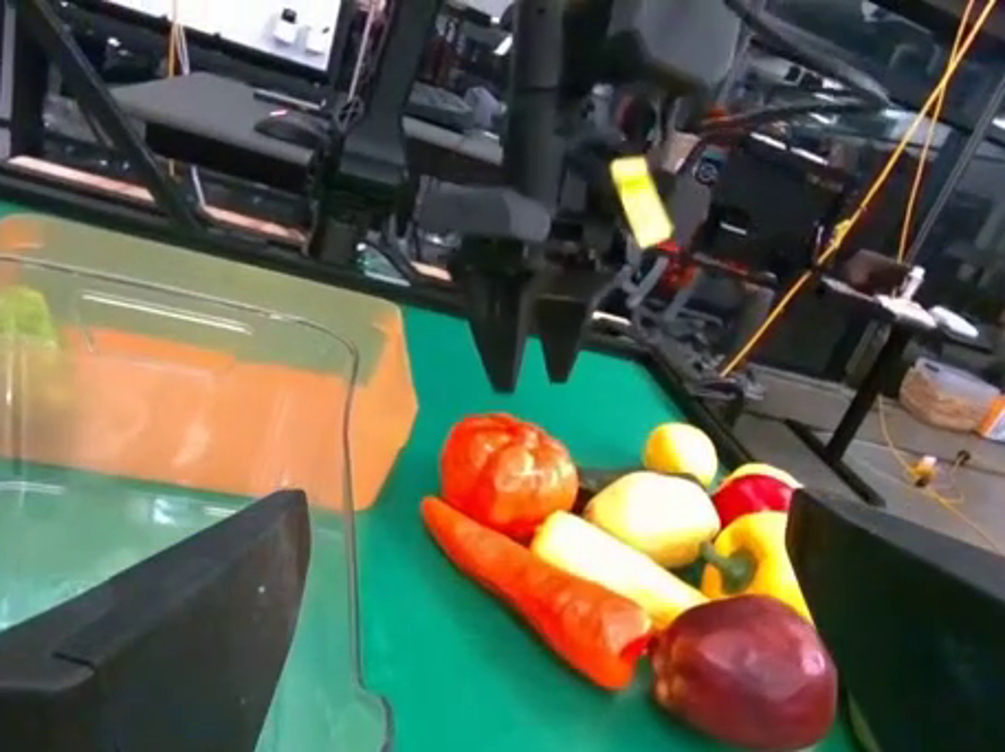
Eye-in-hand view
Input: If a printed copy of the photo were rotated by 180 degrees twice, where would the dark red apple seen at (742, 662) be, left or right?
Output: Right.
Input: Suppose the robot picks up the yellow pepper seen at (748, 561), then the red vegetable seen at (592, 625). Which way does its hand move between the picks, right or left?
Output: Left.
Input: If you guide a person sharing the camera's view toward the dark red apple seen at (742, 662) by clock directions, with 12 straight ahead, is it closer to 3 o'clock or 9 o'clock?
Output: 3 o'clock.
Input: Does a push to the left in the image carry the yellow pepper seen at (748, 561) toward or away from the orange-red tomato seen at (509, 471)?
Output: Toward.
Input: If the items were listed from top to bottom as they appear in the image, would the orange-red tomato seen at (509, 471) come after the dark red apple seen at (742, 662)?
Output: No.
